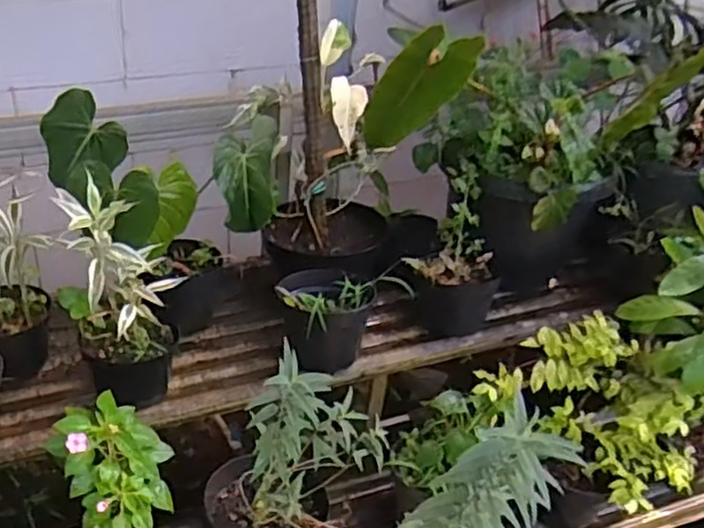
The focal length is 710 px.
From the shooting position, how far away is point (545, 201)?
1.545 meters

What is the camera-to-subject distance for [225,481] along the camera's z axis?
1.232 meters

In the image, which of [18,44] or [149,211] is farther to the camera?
[18,44]

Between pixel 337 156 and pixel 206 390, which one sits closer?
pixel 206 390

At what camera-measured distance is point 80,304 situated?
119.4 centimetres

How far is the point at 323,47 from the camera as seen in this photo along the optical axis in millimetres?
1434

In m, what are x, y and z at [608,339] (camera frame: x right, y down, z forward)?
(0.484, 0.156, 1.474)

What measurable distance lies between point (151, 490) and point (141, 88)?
125.2cm

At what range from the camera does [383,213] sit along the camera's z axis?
65.81 inches

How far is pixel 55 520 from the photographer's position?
1.830 m

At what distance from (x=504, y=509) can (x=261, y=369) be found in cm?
57.2

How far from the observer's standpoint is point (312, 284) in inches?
54.00

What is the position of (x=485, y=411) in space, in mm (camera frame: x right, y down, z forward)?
(238, 277, 1345)

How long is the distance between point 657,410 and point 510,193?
0.553m

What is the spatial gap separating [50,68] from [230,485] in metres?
1.212

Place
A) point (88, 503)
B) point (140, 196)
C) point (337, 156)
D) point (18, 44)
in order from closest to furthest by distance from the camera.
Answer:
1. point (88, 503)
2. point (140, 196)
3. point (337, 156)
4. point (18, 44)

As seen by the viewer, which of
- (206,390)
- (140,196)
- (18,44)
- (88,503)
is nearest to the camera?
(88,503)

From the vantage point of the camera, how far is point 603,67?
66.17 inches

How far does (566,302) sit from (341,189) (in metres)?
0.592

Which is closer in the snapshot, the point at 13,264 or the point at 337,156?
the point at 13,264

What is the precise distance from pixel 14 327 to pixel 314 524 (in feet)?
2.196

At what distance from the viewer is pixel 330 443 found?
3.651 ft

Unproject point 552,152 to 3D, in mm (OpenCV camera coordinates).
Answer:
(378, -208, 1527)
